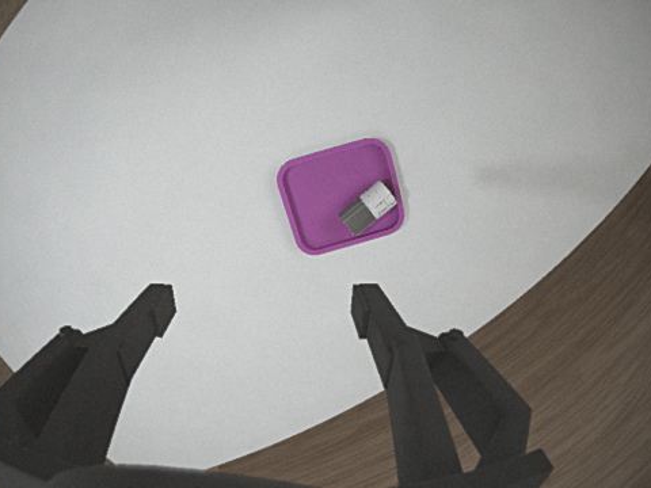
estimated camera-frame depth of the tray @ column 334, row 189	38.4cm.
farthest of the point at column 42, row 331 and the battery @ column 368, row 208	The point at column 42, row 331.
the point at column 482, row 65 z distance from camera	35.1cm.
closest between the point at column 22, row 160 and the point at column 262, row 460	The point at column 22, row 160.
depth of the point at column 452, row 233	41.7cm.
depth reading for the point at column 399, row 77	35.1cm.
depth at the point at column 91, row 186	35.6cm.
